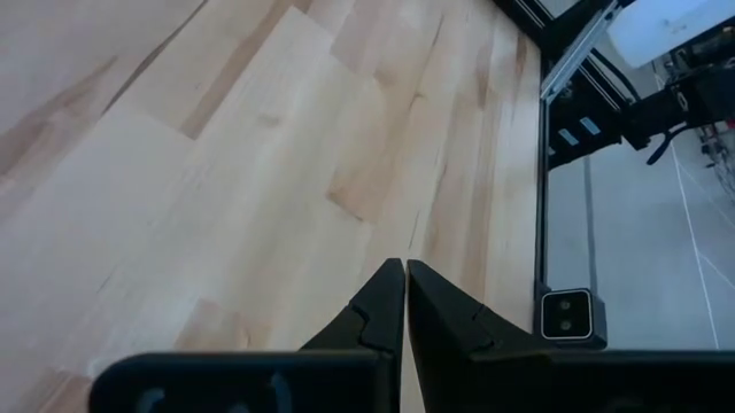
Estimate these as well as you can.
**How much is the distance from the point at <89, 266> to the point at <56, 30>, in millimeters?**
~127 mm

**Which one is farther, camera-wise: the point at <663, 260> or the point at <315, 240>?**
The point at <663, 260>

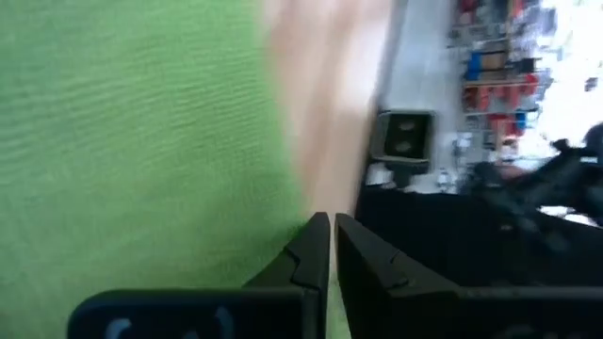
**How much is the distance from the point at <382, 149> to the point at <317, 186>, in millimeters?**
~81 mm

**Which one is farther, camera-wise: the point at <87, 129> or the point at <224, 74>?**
The point at <224, 74>

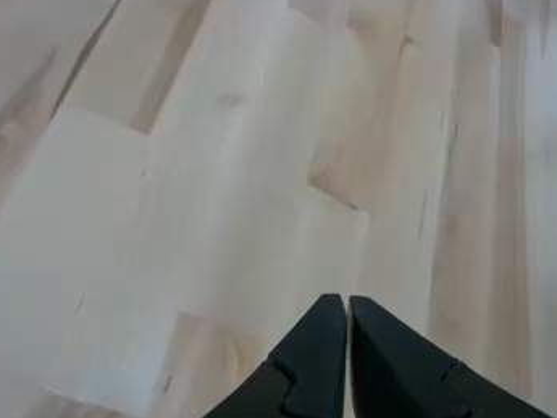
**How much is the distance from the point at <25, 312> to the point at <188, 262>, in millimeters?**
~71 mm

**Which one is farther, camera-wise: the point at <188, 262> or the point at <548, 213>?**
The point at <548, 213>

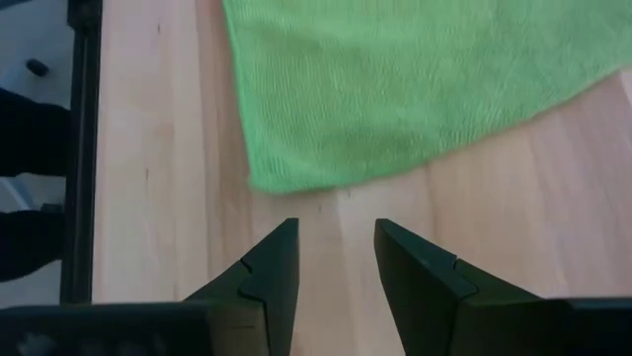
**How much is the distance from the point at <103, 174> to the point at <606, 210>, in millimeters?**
~260 mm

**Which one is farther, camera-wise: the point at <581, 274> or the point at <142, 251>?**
The point at <142, 251>

